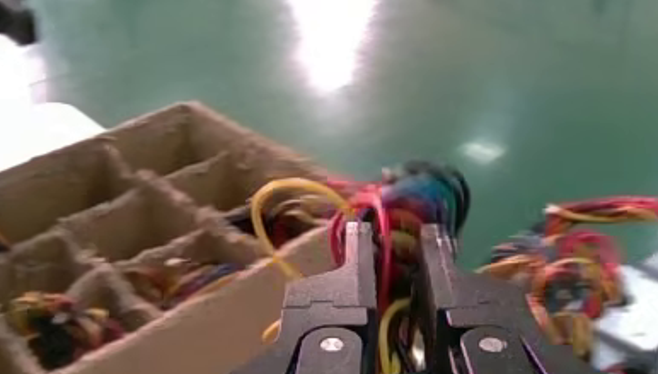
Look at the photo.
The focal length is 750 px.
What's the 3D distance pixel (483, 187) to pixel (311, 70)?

1.1 metres

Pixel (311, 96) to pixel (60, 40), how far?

1.3 metres

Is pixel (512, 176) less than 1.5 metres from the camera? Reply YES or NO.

NO

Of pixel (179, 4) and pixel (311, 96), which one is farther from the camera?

pixel (179, 4)

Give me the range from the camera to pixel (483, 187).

2.6 metres

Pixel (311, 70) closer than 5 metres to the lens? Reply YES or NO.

YES

